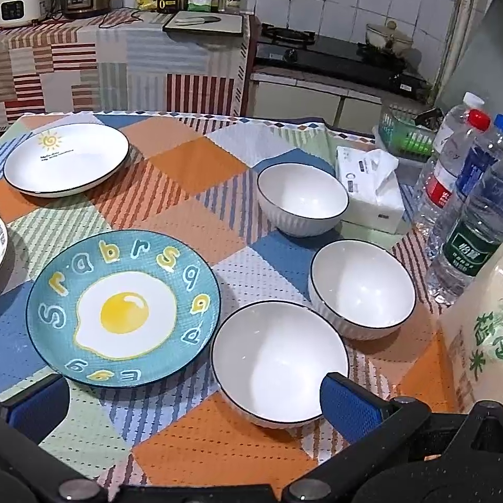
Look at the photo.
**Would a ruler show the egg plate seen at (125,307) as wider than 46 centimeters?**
No

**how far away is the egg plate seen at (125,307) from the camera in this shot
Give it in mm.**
507 millimeters

